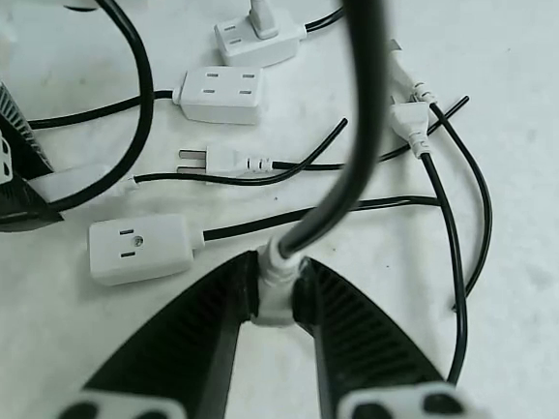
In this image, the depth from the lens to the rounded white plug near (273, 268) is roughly 12.7cm.
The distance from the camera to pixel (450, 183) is 24.1cm.
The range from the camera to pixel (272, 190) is 24.8cm.
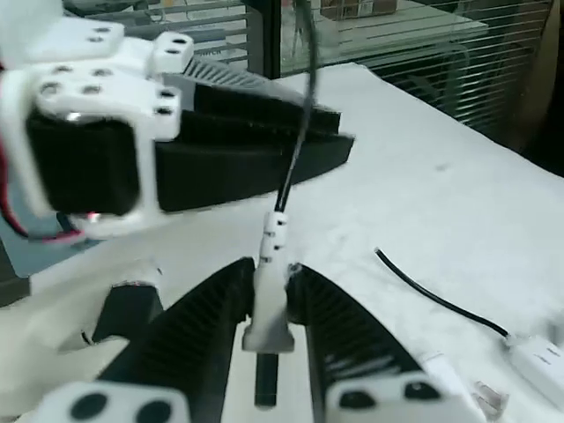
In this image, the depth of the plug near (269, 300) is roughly 12.6cm.
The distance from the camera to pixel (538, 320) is 32.3cm.
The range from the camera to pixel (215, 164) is 11.8cm.
